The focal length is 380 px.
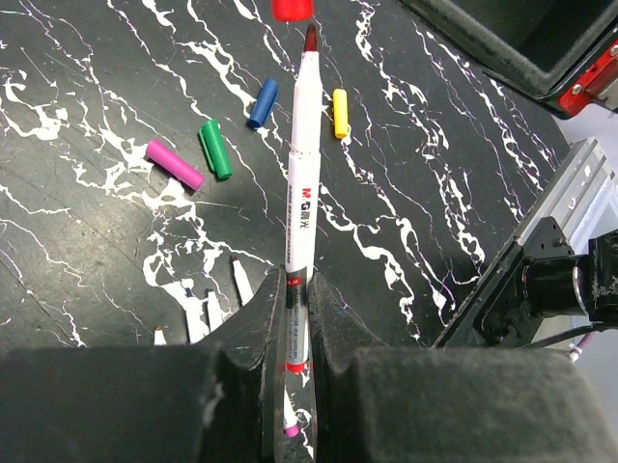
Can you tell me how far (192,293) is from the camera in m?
0.254

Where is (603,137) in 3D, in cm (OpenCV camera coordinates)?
(43.8, -14.1, 54.5)

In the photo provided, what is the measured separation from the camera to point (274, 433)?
2.58 inches

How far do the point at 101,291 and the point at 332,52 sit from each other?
0.280m

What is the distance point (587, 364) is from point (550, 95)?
1.649 feet

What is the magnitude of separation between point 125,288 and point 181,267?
0.037m

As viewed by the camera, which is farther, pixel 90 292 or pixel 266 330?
pixel 90 292

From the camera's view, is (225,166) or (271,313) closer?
(271,313)

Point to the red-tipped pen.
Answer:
[300,174]

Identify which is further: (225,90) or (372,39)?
(372,39)

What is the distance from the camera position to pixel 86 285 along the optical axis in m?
0.226

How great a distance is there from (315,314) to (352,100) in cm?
29.4

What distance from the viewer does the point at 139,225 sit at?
9.69 inches

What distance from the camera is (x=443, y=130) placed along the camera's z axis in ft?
1.326

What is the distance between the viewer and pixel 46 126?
9.07 inches

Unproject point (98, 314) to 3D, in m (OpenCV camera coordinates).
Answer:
(-0.122, 0.049, 0.227)

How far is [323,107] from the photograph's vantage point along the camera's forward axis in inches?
13.13

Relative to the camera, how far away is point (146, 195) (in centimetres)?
25.1
